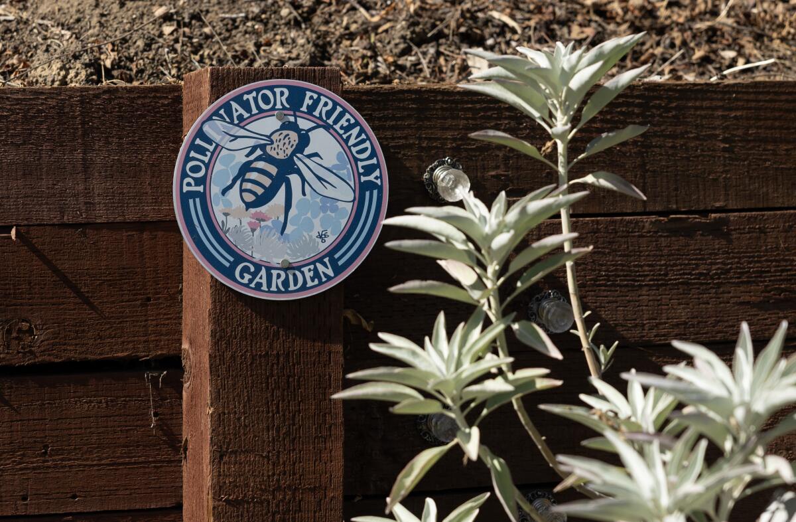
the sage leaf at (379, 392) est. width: 0.016 metres.
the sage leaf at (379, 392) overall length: 0.083 metres.
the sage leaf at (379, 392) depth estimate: 1.098 metres.
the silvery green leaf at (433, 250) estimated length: 0.084 metres.
